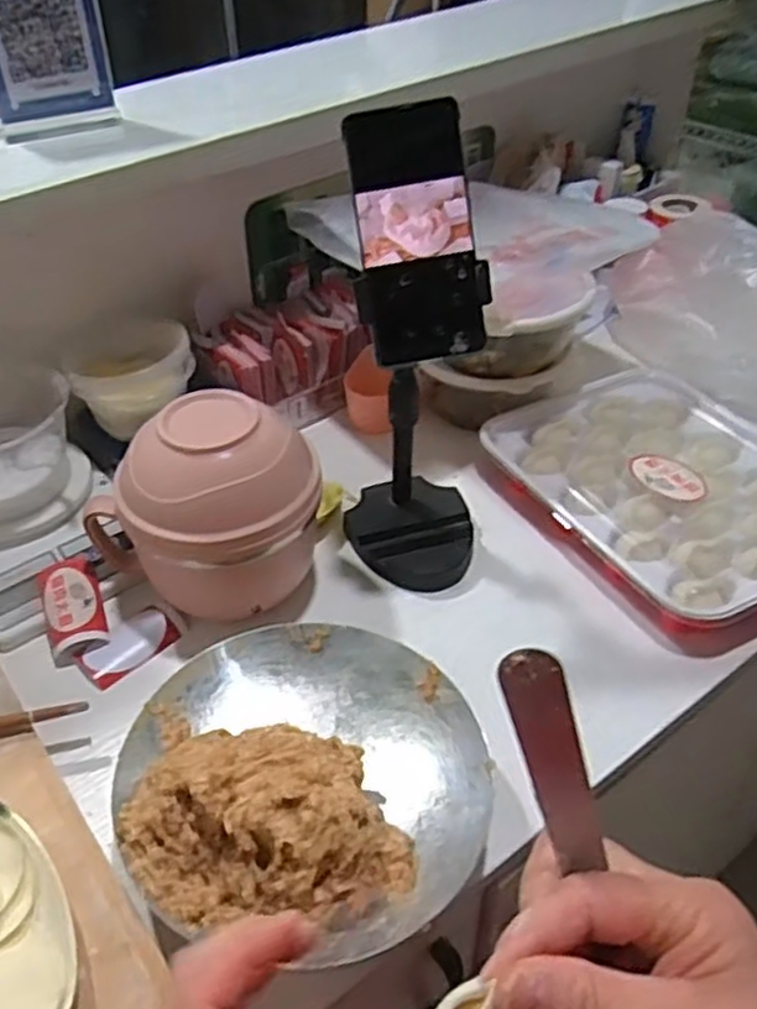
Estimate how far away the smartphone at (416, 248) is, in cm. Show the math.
Edge pixels: (391, 107), (436, 359)
True span across the line of sight ≈ 16.5 cm
Apparent span = √((436 - 391)² + (359 - 107)²) = 256 px
Focal length ≈ 820 px
Distance from the camera = focal length · true span / apparent span = 820 · 16.5 / 256 = 52.9 cm
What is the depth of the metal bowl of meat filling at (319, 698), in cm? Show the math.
Edge pixels: (177, 670), (460, 892)
True span across the line of sight ≈ 22.0 cm
Apparent span = √((460 - 177)² + (892 - 670)²) = 360 px
Distance from the camera = focal length · true span / apparent span = 820 · 22.0 / 360 = 50.1 cm
